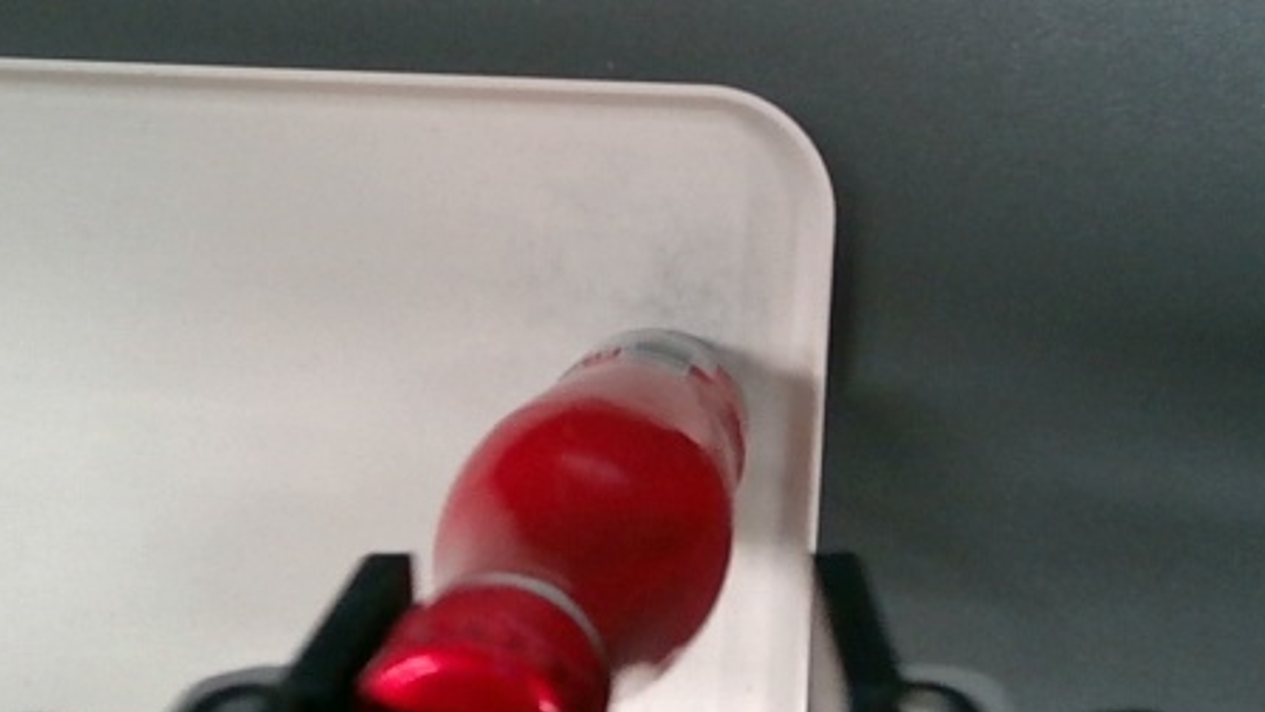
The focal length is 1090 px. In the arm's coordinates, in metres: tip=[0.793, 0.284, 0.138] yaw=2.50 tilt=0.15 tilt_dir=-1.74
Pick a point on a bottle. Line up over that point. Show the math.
Bottle: pixel (588, 526)
Where the gripper would land: (597, 603)
Error right in the picture ≈ -0.003 m
Error up in the picture ≈ 0.008 m
Picture right, in the arm's axes = (cos(yaw), sin(yaw)) = (cos(2.50), sin(2.50)) = (-0.801, 0.598)
Picture up, in the arm's axes = (-sin(yaw), cos(yaw)) = (-0.598, -0.801)
Move = error right * picture right + error up * picture up = -0.003 * (-0.801, 0.598) + 0.008 * (-0.598, -0.801) = (-0.002, -0.008) m
New position = tip + move = (0.793, 0.284) + (-0.002, -0.008) = (0.791, 0.276) m
Distance to move = sqrt((-0.002)^2 + (-0.008)^2) = 0.008 m
Lined up already (within 0.02 m)? 0.008 < 0.02, so yes
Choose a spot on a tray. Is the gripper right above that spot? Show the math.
Tray: pixel (170, 340)
Where the gripper would land: (597, 603)
Error right in the picture ≈ -0.142 m
Error up in the picture ≈ 0.024 m
Picture right, in the arm's axes = (cos(yaw), sin(yaw)) = (cos(2.50), sin(2.50)) = (-0.801, 0.598)
Picture up, in the arm's axes = (-sin(yaw), cos(yaw)) = (-0.598, -0.801)
Move = error right * picture right + error up * picture up = -0.142 * (-0.801, 0.598) + 0.024 * (-0.598, -0.801) = (0.099, -0.104) m
New position = tip + move = (0.793, 0.284) + (0.099, -0.104) = (0.892, 0.180) m
Distance to move = sqrt(0.099^2 + (-0.104)^2) = 0.144 m
Lined up (within 0.02 m)? 0.144 >= 0.02, so no
